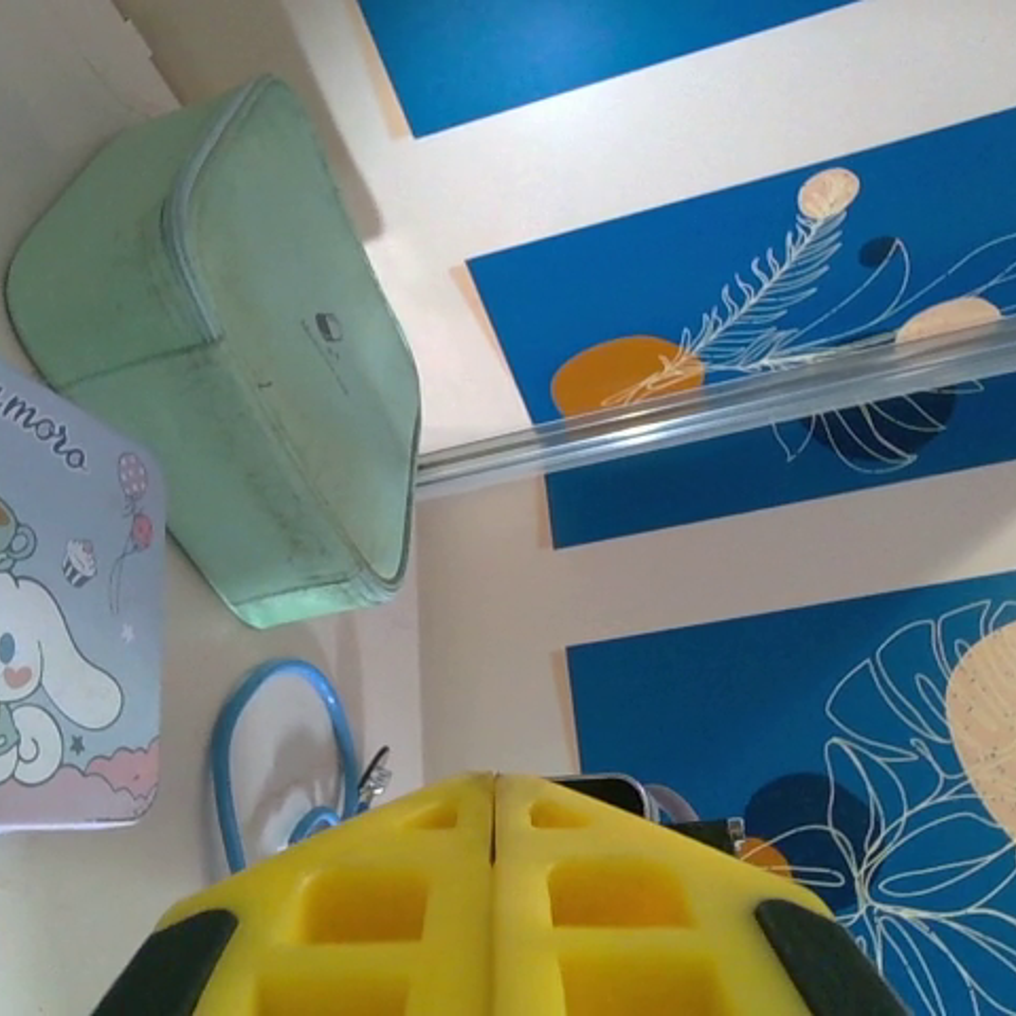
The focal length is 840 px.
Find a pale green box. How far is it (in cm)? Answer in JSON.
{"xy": [195, 295], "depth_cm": 33.9}
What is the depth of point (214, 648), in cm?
45.2
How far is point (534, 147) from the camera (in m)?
0.645
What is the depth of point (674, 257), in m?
0.746
